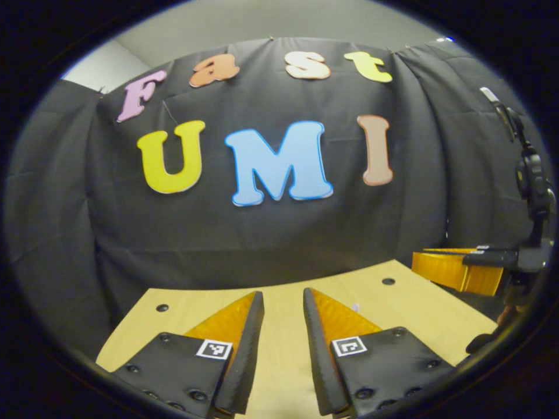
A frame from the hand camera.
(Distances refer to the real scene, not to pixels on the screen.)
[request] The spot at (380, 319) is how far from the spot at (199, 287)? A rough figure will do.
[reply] 22 in
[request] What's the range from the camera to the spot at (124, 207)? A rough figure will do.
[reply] 18 in
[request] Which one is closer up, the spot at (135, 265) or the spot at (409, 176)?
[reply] the spot at (135, 265)
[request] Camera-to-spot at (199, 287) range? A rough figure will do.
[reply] 21 in
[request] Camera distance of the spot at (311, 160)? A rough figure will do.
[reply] 21 in
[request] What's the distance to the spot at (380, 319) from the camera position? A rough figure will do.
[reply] 13 in
